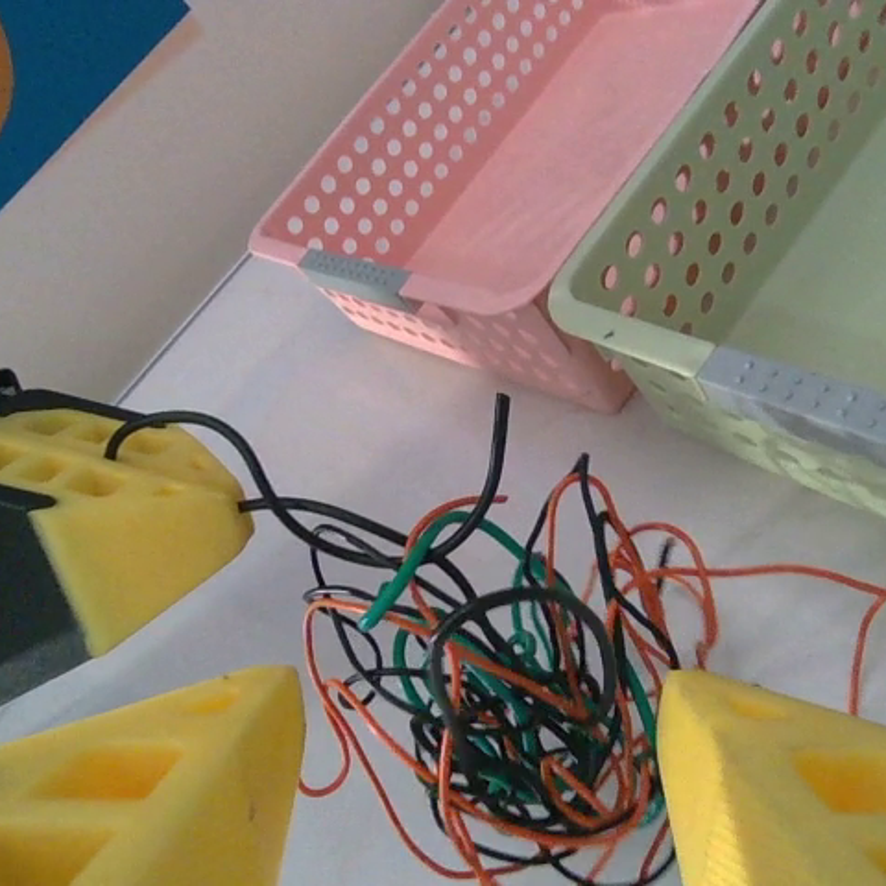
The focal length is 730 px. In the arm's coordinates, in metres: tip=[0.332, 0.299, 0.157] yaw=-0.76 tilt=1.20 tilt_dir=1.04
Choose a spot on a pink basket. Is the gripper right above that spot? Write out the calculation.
Pink basket: pixel (443, 203)
Going straight down, the gripper lands at: (747, 862)
Error right in the picture ≈ -0.098 m
Error up in the picture ≈ 0.351 m
Picture right, in the arm's axes = (cos(yaw), sin(yaw)) = (cos(-0.76), sin(-0.76)) = (0.725, -0.689)
Picture up, in the arm's axes = (-sin(yaw), cos(yaw)) = (0.689, 0.725)
Move = error right · picture right + error up · picture up = -0.098 · (0.725, -0.689) + 0.351 · (0.689, 0.725) = (0.171, 0.322) m
Target = tip + move = (0.332, 0.299) + (0.171, 0.322) = (0.503, 0.621) m
Length of the move = √(0.171² + 0.322²) = 0.365 m
Lined up (within 0.02 m)? 0.365 ≥ 0.02, so no
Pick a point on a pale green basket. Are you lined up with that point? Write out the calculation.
Pale green basket: pixel (826, 272)
Going straight down, the gripper lands at: (747, 862)
Error right in the picture ≈ 0.073 m
Error up in the picture ≈ 0.191 m
Picture right, in the arm's axes = (cos(yaw), sin(yaw)) = (cos(-0.76), sin(-0.76)) = (0.725, -0.689)
Picture up, in the arm's axes = (-sin(yaw), cos(yaw)) = (0.689, 0.725)
Move = error right · picture right + error up · picture up = 0.073 · (0.725, -0.689) + 0.191 · (0.689, 0.725) = (0.185, 0.088) m
Target = tip + move = (0.332, 0.299) + (0.185, 0.088) = (0.517, 0.387) m
Length of the move = √(0.185² + 0.088²) = 0.205 m
Lined up (within 0.02 m)? 0.205 ≥ 0.02, so no
